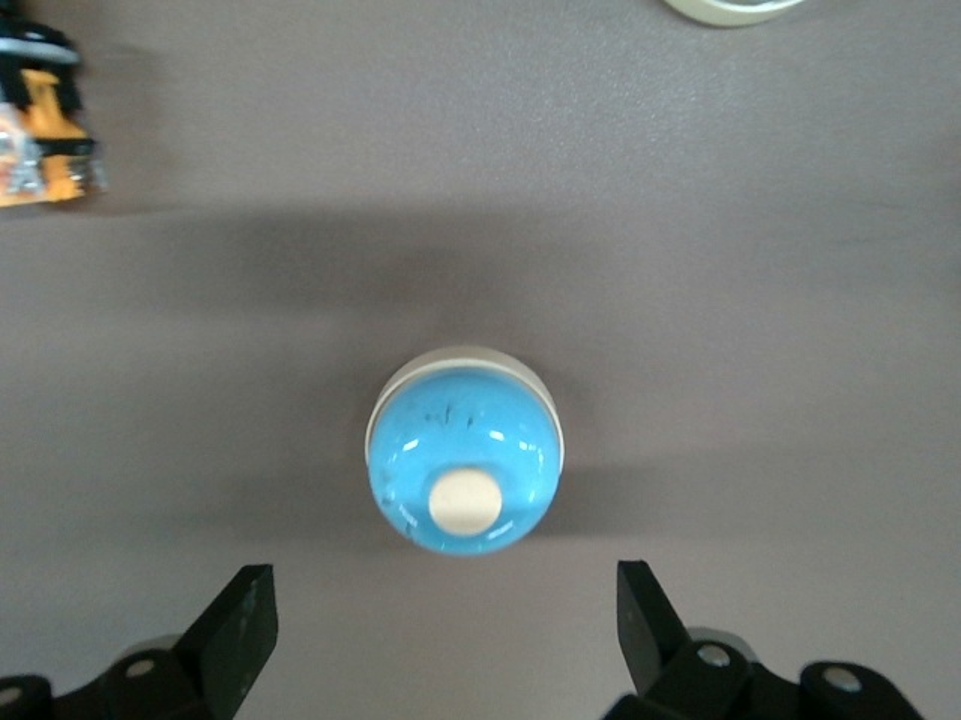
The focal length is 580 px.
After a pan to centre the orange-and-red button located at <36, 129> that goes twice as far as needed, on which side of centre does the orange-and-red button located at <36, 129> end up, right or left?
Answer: right
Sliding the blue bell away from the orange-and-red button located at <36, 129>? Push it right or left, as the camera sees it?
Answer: right
